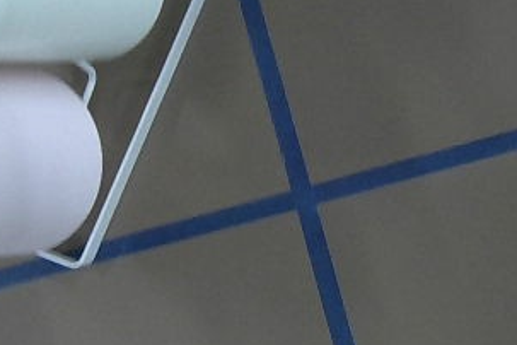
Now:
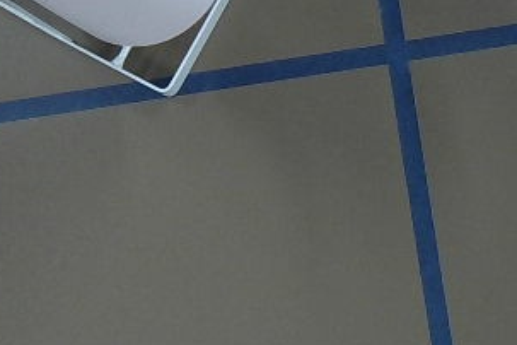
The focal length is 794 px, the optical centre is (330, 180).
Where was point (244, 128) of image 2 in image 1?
[163, 291]
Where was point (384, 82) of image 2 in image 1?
[294, 227]
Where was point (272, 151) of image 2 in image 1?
[192, 310]
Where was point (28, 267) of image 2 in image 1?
out of view
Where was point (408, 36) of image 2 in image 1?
[313, 181]
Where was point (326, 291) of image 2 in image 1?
out of view
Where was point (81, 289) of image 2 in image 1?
out of view
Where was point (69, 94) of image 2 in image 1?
out of view
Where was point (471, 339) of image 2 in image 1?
out of view
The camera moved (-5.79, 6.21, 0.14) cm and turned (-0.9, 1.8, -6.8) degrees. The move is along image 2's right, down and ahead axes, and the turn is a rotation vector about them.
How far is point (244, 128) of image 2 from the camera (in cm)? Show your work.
Same point in image 1: (163, 291)
Lens distortion: small
Without the rotation = (163, 291) rotated by (0.9, -1.8, 6.8) degrees = (126, 257)
Parallax in y = 257 - 128 = 129 px
Pixels from centre = 257 - 180 = 77 px
Depth = (focal length * move down - pixels from centre * move ahead) / parallax = (794 * 6.21 - 77 * 0.14) / 129 = (4930.74 - 10.78) / 129 = 4919.96 / 129 = 38.1 cm
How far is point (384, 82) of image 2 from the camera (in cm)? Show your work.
Same point in image 1: (294, 227)
Lens distortion: small
Without the rotation = (294, 227) rotated by (0.9, -1.8, 6.8) degrees = (264, 209)
Parallax in y = 209 - 82 = 127 px
Pixels from centre = 209 - 180 = 29 px
Depth = (focal length * move down - pixels from centre * move ahead) / parallax = (794 * 6.21 - 29 * 0.14) / 127 = (4930.74 - 4.06) / 127 = 4926.68 / 127 = 38.8 cm
